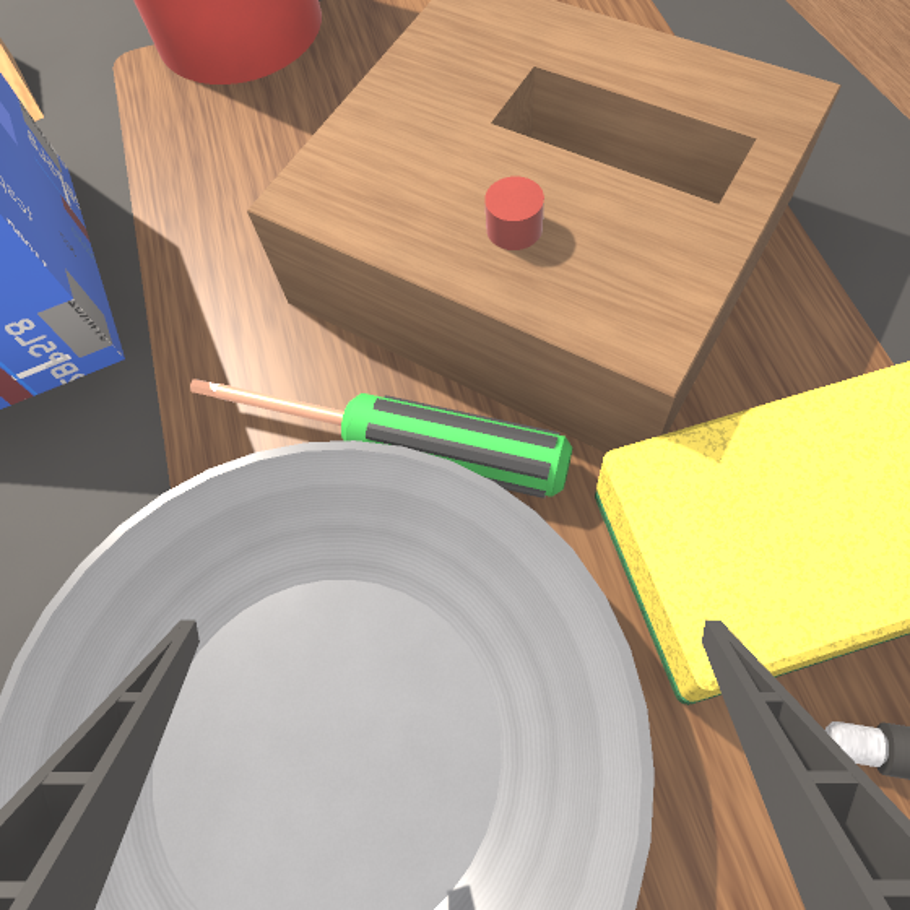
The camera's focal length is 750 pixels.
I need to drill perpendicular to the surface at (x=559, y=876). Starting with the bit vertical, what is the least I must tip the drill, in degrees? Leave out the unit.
34
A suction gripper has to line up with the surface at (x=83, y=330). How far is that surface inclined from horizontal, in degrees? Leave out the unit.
90
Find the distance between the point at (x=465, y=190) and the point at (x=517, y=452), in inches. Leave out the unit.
3
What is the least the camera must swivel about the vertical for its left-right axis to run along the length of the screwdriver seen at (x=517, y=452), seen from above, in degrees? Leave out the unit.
16
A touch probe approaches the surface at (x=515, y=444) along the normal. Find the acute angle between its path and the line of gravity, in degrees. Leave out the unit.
9
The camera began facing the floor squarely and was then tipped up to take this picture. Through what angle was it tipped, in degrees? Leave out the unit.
26
